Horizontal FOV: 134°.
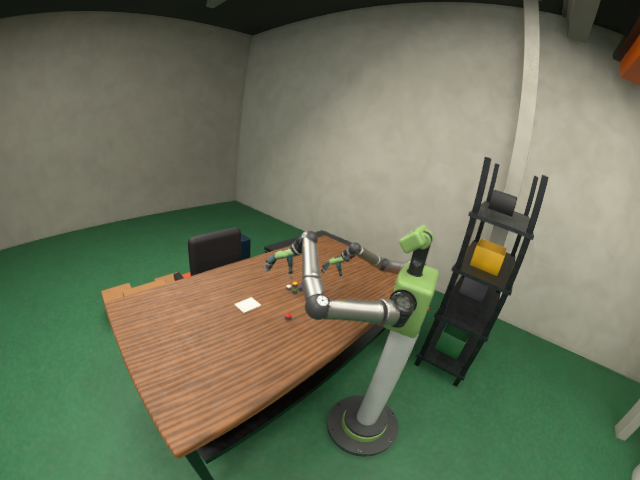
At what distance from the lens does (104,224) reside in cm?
427.8

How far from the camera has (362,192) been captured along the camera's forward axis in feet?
13.963

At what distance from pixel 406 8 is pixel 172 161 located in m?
5.256

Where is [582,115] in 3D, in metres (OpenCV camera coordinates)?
(3.079, -1.461, 1.892)

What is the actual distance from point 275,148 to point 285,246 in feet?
11.231

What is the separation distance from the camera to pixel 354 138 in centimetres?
412.3

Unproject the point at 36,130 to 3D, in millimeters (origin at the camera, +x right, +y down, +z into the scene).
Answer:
(-4933, -1905, 2605)

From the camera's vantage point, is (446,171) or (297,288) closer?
(297,288)

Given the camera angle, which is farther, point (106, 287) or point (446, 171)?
point (446, 171)

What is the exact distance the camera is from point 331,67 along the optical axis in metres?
4.054

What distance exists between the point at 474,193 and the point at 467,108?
1122 millimetres

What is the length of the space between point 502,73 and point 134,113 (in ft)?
20.005

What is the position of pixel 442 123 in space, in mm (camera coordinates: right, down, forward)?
(1634, -1554, 3165)

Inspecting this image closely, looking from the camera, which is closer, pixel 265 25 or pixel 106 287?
pixel 106 287

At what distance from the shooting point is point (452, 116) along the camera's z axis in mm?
3048

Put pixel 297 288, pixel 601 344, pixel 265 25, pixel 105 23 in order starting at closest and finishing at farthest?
pixel 297 288 < pixel 601 344 < pixel 105 23 < pixel 265 25

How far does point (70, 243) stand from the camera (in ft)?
11.017

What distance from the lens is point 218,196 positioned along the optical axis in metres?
6.293

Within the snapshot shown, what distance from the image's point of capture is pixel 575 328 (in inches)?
92.83

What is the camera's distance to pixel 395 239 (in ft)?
13.266

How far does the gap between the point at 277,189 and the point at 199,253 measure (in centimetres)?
382.3

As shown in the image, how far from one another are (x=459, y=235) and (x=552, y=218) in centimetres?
131.4

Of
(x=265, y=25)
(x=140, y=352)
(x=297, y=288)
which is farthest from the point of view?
(x=265, y=25)
